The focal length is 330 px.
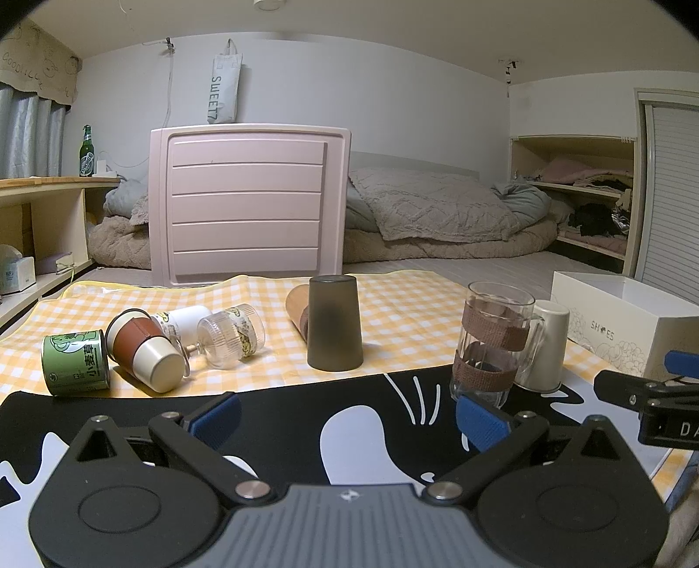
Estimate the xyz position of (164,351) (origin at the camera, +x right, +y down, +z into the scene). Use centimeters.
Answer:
(-21.7, 3.9, 34.1)

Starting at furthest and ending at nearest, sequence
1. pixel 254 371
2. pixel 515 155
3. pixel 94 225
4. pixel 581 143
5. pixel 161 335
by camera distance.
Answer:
pixel 515 155
pixel 581 143
pixel 94 225
pixel 254 371
pixel 161 335

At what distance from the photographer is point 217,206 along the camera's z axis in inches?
28.88

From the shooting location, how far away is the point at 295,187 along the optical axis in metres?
0.771

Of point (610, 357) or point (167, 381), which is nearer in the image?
point (167, 381)

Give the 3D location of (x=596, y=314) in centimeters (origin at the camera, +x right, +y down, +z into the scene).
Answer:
(44.7, -0.6, 46.4)

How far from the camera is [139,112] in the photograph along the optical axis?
0.944 m

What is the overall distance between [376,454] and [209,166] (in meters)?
0.744

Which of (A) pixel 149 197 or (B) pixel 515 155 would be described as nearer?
(A) pixel 149 197

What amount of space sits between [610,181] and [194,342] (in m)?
1.654

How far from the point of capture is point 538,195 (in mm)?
1250

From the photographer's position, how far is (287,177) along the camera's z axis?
0.755 meters

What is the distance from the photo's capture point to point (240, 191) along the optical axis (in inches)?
28.96

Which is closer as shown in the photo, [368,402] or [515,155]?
[368,402]

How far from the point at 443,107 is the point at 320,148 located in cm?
101.0

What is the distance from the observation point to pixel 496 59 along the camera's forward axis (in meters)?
1.083

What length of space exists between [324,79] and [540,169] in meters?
1.316

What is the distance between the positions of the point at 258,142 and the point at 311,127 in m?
0.139

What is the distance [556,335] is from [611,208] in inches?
55.75

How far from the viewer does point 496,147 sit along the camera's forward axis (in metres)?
1.491

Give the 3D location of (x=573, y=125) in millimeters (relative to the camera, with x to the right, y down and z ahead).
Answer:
(1076, -922, 1074)

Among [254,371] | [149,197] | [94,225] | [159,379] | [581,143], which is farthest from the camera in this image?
[581,143]

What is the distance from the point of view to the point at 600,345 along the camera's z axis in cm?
45.3
